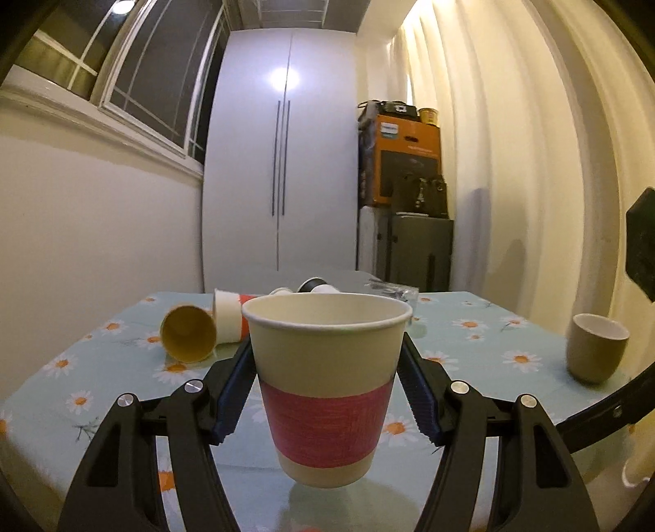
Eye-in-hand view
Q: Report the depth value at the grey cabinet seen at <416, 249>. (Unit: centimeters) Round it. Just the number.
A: 115
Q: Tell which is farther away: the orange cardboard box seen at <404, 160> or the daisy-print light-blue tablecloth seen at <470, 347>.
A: orange cardboard box
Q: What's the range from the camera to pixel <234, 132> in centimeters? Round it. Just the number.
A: 137
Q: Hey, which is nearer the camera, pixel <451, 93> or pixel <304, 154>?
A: pixel <451, 93>
